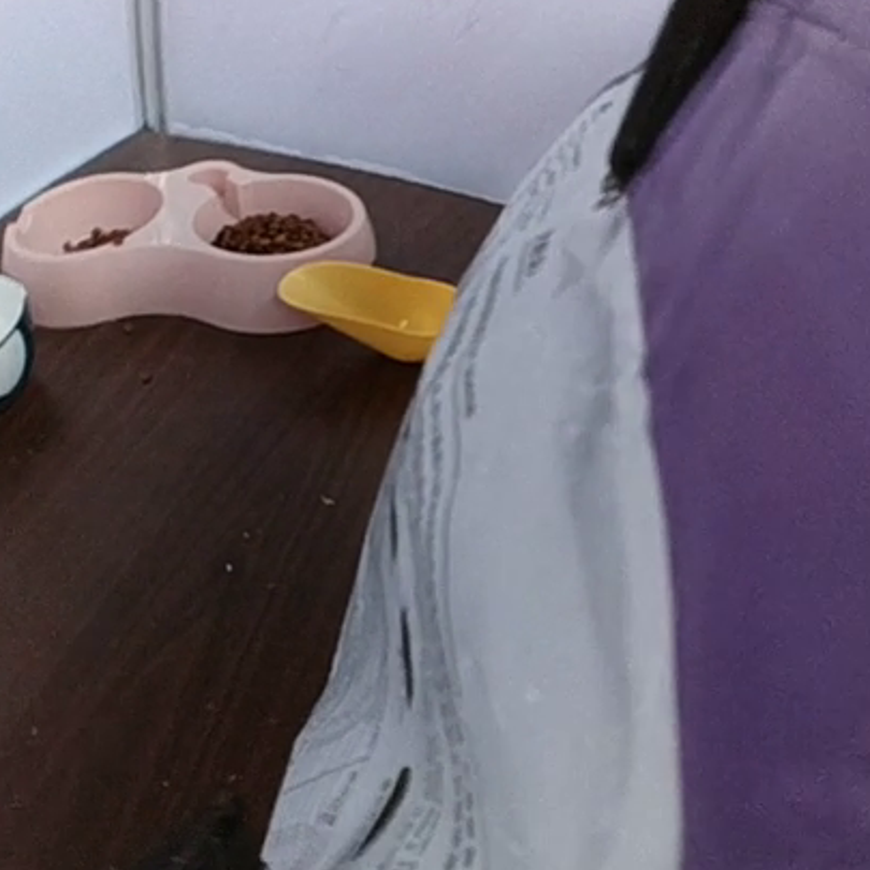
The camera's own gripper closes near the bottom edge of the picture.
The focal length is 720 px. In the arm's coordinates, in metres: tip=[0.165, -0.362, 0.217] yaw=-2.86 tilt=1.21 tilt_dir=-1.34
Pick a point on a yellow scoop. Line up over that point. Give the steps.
Yellow scoop: pixel (389, 310)
Spot straight below the gripper: below the picture
Gap right in the picture ≈ -0.061 m
Gap up in the picture ≈ 0.359 m
Picture right, in the arm's axes = (cos(yaw), sin(yaw)) = (cos(-2.86), sin(-2.86)) = (-0.961, -0.278)
Picture up, in the arm's axes = (-sin(yaw), cos(yaw)) = (0.278, -0.961)
Move = gap right × picture right + gap up × picture up = -0.061 × (-0.961, -0.278) + 0.359 × (0.278, -0.961) = (0.158, -0.328) m
Goal = tip + move = (0.165, -0.362) + (0.158, -0.328) = (0.323, -0.690) m
Length of the move = √(0.158² + (-0.328)²) = 0.364 m
Lined up before the move (within 0.02 m)? 0.364 ≥ 0.02, so no
